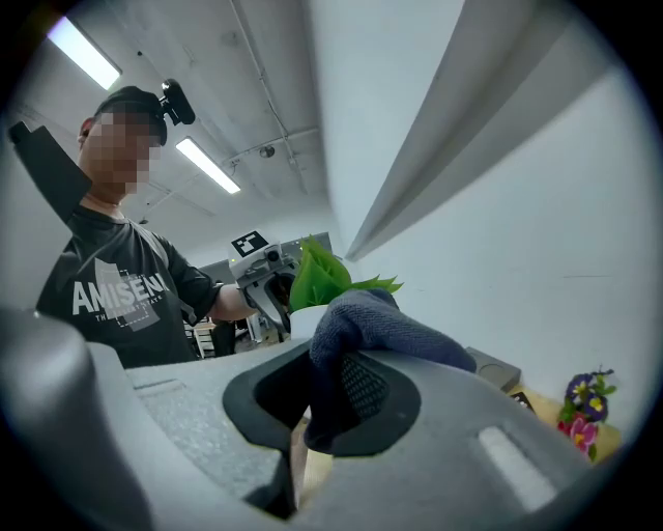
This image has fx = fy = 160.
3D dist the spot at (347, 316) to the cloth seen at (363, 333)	0.013 metres
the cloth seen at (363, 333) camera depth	0.082 metres
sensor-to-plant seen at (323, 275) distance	0.151 metres
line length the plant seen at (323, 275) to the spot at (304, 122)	2.272 metres
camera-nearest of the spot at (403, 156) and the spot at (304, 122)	The spot at (403, 156)
